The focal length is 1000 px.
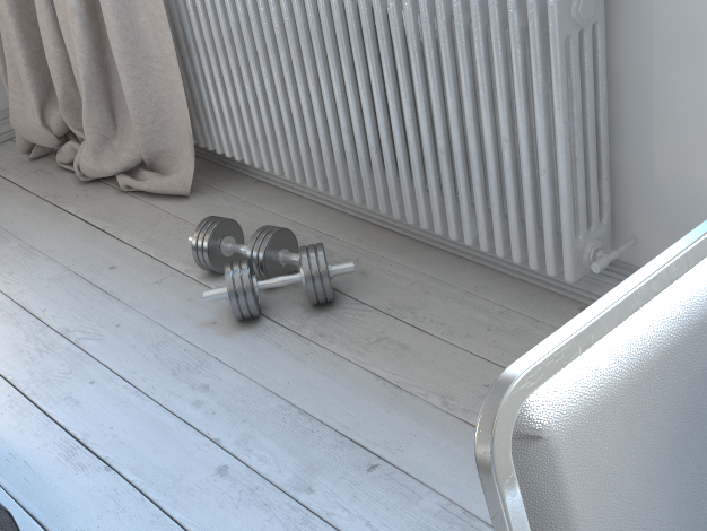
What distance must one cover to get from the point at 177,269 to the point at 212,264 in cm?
14

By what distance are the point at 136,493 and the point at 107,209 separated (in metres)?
1.21

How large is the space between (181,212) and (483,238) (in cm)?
98

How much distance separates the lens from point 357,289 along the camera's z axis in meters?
2.19

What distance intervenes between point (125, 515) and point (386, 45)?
100cm

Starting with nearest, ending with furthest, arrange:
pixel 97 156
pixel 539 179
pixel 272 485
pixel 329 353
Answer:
pixel 272 485 < pixel 539 179 < pixel 329 353 < pixel 97 156

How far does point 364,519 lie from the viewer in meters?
1.58

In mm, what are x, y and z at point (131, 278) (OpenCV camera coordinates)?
(-526, 32, 2408)

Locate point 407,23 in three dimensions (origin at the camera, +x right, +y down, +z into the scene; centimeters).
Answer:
(10, -45, 189)

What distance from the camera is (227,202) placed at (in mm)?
2681

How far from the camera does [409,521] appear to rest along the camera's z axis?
5.10 ft

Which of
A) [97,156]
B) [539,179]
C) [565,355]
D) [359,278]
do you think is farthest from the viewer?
[97,156]

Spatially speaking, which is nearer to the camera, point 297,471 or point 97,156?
point 297,471

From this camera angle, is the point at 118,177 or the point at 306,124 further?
the point at 118,177

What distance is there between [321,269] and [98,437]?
0.56 m

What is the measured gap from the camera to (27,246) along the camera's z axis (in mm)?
2647

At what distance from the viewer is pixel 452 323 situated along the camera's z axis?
2.01 m

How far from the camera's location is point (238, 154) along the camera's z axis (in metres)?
2.62

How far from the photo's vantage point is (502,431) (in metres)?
0.52

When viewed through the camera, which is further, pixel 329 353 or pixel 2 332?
pixel 2 332

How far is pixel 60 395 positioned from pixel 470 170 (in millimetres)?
936

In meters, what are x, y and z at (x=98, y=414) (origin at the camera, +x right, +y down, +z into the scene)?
(-0.49, 0.29, 1.95)

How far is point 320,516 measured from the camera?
5.25 ft
